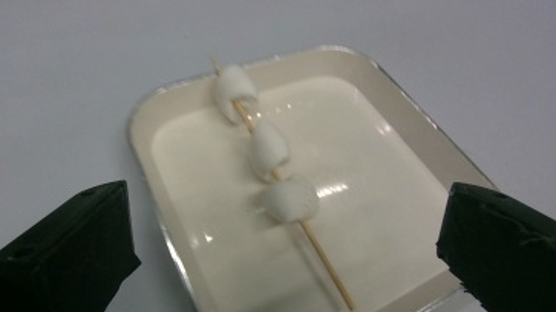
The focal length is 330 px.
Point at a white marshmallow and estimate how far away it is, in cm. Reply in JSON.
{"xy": [235, 87], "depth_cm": 18.3}
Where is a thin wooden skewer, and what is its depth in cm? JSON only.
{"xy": [241, 110], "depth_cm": 18.2}
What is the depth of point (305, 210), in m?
0.155
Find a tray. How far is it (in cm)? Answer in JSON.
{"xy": [382, 162], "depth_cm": 18.5}
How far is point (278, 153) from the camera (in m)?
0.164
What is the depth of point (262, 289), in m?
0.143
